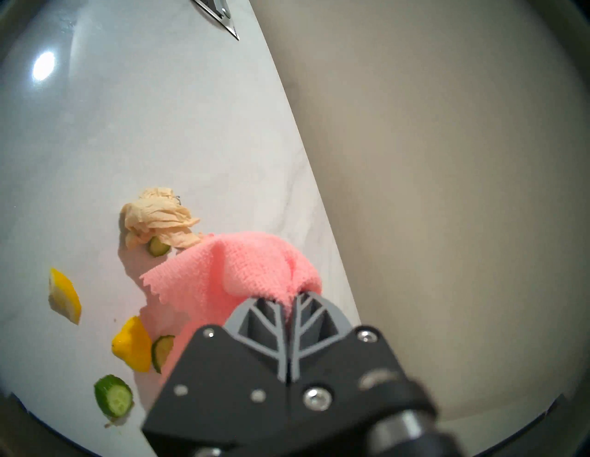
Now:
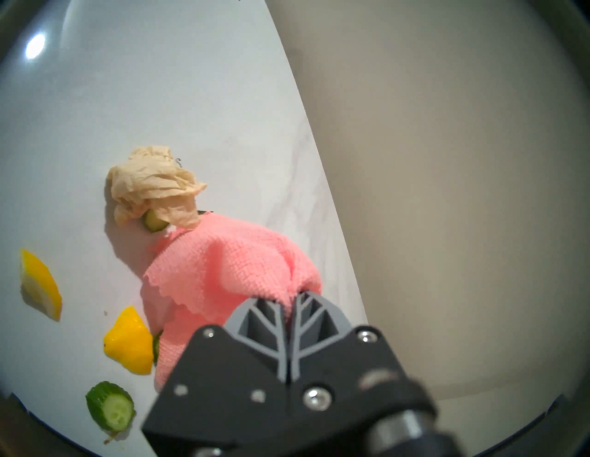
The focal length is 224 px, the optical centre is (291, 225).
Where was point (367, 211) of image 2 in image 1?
[365, 233]
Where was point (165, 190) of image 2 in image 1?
[167, 222]
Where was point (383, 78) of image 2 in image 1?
[375, 107]
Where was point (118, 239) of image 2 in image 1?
[128, 261]
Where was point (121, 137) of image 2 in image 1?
[132, 177]
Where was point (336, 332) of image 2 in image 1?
on the gripper
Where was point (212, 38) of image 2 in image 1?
[212, 81]
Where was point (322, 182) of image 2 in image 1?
[319, 206]
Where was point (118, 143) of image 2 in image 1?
[129, 183]
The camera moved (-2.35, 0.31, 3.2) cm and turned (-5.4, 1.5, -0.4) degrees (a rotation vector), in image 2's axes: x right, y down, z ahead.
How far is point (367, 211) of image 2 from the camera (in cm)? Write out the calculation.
In image 1: (365, 233)
Lens distortion: small
With the camera's turn undone = (365, 233) rotated by (5.4, -1.5, 0.4) degrees = (359, 212)
Shift in x = 359 - 367 = -8 px, too small to triangulate
Depth by eye ≈ 82.4 cm
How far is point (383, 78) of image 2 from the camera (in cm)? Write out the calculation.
In image 1: (375, 107)
Lens distortion: too large to triangulate
Depth by eye ≈ 69.4 cm
